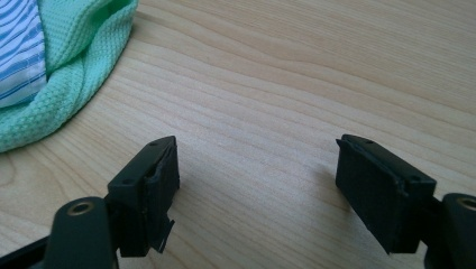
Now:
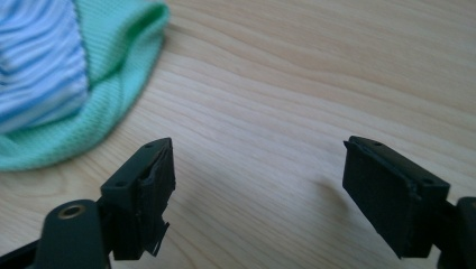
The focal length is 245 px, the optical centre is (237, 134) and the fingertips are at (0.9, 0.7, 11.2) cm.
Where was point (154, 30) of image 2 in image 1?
[122, 17]
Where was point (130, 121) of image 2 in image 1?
[92, 109]
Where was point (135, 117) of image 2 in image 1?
[97, 104]
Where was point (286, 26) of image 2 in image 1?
[260, 17]
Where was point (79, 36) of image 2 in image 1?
[38, 20]
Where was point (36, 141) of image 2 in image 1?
out of view
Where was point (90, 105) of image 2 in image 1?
[47, 91]
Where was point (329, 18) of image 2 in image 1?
[302, 10]
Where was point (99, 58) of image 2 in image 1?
[60, 43]
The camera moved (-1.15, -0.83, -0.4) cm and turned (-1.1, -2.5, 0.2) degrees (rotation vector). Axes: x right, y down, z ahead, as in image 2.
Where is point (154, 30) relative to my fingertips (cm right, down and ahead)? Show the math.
In image 1: (122, 17)
Lens distortion: small
With the camera's turn undone = (122, 17) rotated by (1.1, 2.5, -0.2) degrees = (133, 14)
Disparity in x = 133 - 154 = -21 px
Pixels from centre = 133 - 237 = -104 px
Depth = (focal length * move right - pixels from centre * move ahead) / disparity = (245 * (-1.15) - (-104) * (-0.4)) / (-21) = (-281.75 - 41.6) / (-21) = -323.35 / (-21) = 15.4 cm
Right of the camera = (x - centre x) * depth / focal length = (154 - 237) * 15.4 / 245 = -5.2 cm
Down from the camera = (y - centre y) * depth / focal length = (30 - 134) * 15.4 / 245 = -6.5 cm
Offset = (right, down, depth) - fingertips = (-5.2, -6.5, 15.4) - (0.9, 0.7, 11.2) = (-6.1, -7.2, 4.2) cm
Would the fingertips close on that exact spot? no
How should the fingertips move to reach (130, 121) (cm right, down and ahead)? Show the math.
In image 1: (92, 109)
Lens distortion: small
With the camera's turn undone = (92, 109) rotated by (1.1, 2.5, -0.2) degrees = (106, 105)
Disparity in x = 106 - 130 = -24 px
Pixels from centre = 106 - 237 = -131 px
Depth = (focal length * move right - pixels from centre * move ahead) / disparity = (245 * (-1.15) - (-131) * (-0.4)) / (-24) = (-281.75 - 52.4) / (-24) = -334.15 / (-24) = 13.9 cm
Right of the camera = (x - centre x) * depth / focal length = (130 - 237) * 13.9 / 245 = -6.1 cm
Down from the camera = (y - centre y) * depth / focal length = (121 - 134) * 13.9 / 245 = -0.7 cm
Offset = (right, down, depth) - fingertips = (-6.1, -0.7, 13.9) - (0.9, 0.7, 11.2) = (-7.0, -1.4, 2.7) cm
Would the fingertips close on that exact spot? no
